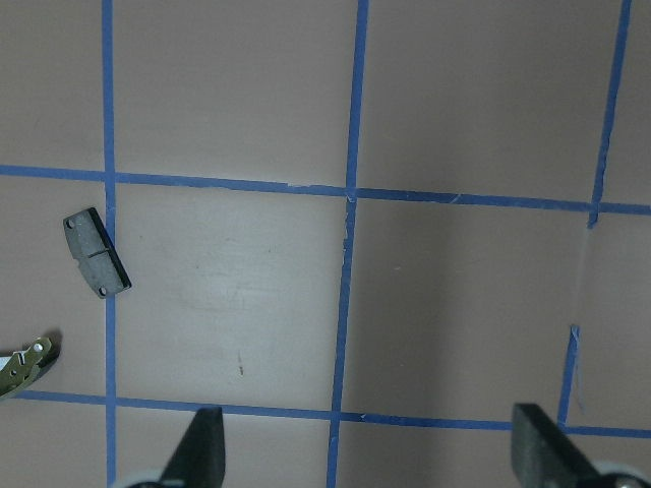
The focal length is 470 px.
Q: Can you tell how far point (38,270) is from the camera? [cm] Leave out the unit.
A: 48.5
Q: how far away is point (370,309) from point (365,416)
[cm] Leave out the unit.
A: 11.8
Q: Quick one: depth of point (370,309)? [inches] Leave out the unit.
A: 19.2
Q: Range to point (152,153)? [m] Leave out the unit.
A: 0.465
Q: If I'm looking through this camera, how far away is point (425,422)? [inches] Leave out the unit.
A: 19.9
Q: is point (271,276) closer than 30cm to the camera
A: no
